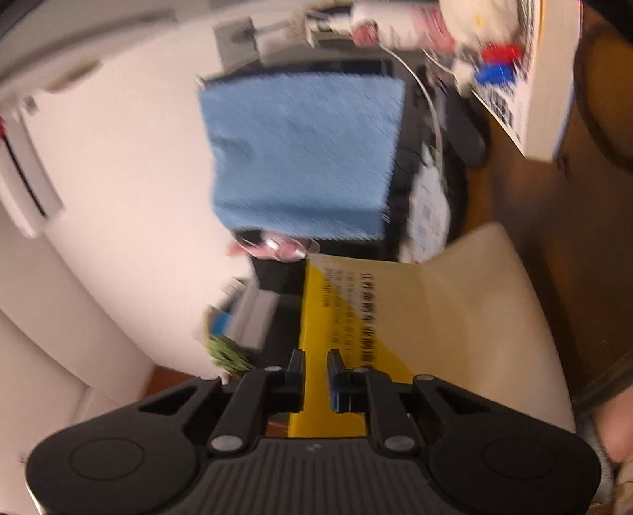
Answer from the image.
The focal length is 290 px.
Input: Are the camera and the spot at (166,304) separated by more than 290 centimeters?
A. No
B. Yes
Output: A.
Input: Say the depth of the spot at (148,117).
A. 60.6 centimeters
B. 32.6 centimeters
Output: A.
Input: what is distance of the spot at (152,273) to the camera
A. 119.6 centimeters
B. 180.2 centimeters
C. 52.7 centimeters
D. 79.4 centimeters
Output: A.
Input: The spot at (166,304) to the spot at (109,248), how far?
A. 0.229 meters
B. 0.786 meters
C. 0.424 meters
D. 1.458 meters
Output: C.
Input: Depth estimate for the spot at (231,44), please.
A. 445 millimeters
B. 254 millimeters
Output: A.
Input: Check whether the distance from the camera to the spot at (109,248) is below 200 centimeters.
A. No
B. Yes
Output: B.
